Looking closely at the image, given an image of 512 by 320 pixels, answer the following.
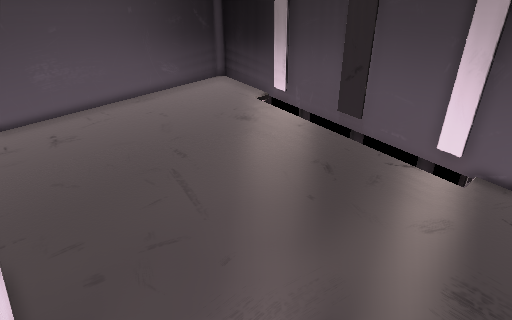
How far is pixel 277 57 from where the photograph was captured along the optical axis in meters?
0.221

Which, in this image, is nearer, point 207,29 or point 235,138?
point 235,138

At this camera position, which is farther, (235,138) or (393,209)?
(235,138)

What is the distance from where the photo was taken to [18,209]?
13.9 centimetres

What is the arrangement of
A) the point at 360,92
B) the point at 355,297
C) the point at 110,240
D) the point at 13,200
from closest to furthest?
1. the point at 355,297
2. the point at 110,240
3. the point at 13,200
4. the point at 360,92

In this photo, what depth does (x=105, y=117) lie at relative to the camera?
0.697 feet

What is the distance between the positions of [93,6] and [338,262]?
191 mm

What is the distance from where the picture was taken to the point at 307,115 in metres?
0.233

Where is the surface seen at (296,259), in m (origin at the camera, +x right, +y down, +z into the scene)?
(0.013, 0.032, 0.114)

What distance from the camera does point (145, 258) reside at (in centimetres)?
11.6

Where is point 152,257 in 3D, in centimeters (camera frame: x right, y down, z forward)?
(-3.3, 3.2, 11.6)

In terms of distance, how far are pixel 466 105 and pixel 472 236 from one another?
5.4 centimetres

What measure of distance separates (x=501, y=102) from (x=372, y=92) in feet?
0.185

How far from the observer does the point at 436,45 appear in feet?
0.482

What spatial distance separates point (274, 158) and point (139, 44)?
126 mm

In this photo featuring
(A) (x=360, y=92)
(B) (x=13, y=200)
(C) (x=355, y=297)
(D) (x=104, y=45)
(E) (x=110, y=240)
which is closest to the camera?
(C) (x=355, y=297)

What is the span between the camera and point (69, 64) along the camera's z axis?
8.17 inches

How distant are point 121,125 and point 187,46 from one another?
82 millimetres

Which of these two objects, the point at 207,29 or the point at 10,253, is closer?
the point at 10,253

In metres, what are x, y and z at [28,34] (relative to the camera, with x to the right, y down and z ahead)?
(-0.120, -0.066, 0.189)

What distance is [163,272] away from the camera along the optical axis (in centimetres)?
11.0

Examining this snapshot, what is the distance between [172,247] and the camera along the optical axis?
120 millimetres

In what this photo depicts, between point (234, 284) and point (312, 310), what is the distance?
24mm
